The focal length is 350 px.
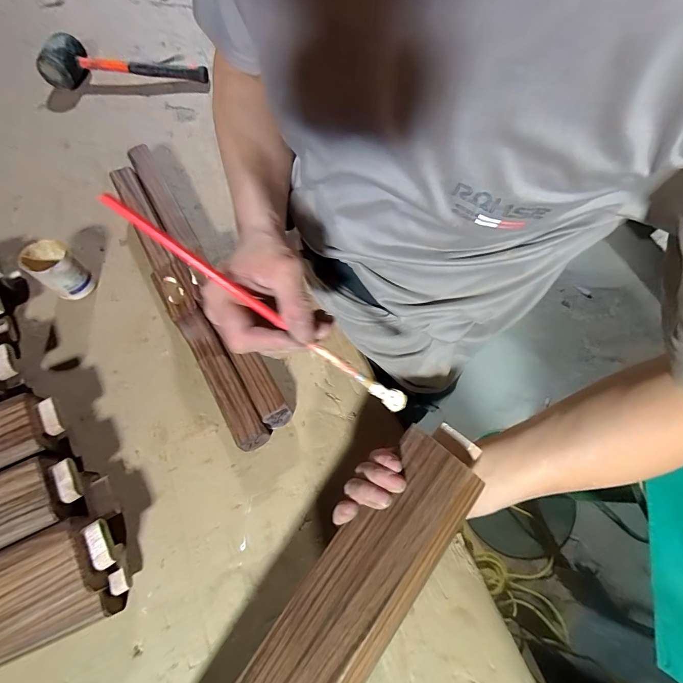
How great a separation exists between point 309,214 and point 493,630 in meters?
0.50

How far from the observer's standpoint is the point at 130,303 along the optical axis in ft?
1.94

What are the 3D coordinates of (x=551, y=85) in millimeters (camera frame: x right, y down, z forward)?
(96, -118, 159)

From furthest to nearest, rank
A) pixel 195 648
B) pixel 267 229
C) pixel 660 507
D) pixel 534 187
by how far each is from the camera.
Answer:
pixel 660 507
pixel 195 648
pixel 267 229
pixel 534 187

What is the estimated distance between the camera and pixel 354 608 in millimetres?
289

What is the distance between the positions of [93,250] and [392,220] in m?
0.59

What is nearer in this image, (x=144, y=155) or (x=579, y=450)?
(x=579, y=450)

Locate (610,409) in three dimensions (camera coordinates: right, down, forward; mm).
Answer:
(222, 56, 291)

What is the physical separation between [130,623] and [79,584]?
9.7 centimetres

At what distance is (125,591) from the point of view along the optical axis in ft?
1.37

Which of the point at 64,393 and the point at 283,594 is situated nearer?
the point at 283,594

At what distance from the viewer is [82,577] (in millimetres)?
365

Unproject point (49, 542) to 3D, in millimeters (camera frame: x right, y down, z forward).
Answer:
(-306, 211, 379)

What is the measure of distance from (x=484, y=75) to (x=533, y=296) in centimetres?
25.7

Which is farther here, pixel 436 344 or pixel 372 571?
pixel 436 344

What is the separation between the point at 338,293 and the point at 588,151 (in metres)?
0.27

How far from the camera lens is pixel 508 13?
143 millimetres

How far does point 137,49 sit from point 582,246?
1.12m

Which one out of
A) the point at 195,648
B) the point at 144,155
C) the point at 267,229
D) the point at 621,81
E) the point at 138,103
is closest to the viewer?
the point at 621,81

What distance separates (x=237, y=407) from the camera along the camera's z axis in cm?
46.8

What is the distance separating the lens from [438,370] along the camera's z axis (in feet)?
1.44

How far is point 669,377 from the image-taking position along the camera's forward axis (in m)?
0.27

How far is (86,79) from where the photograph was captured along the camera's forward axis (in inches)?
33.55
